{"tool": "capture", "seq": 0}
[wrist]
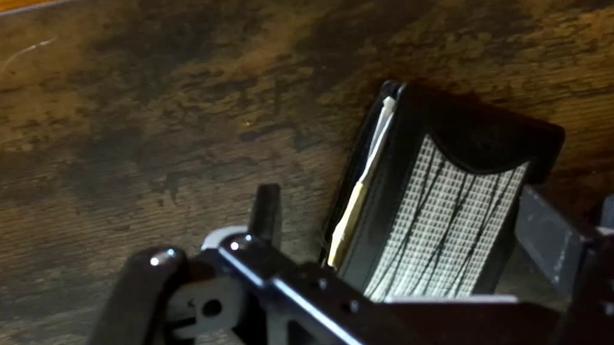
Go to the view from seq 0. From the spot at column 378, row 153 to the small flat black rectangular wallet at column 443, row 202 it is 1.5 in.
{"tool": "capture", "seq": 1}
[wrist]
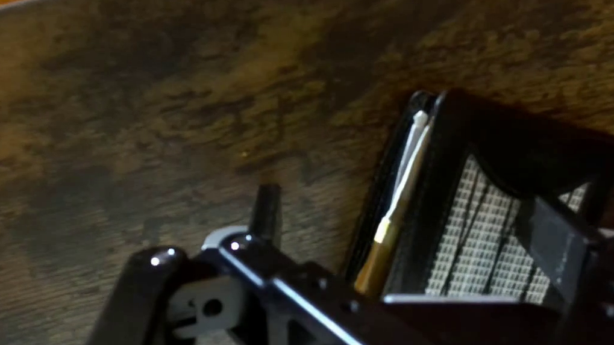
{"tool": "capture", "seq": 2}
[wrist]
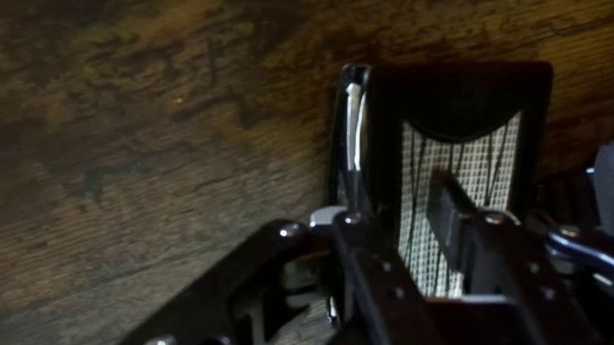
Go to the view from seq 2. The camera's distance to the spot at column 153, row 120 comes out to 6.6 in.
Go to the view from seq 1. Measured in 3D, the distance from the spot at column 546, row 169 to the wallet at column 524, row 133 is 0.7 in.
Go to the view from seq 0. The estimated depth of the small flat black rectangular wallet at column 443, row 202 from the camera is 7.5 in.
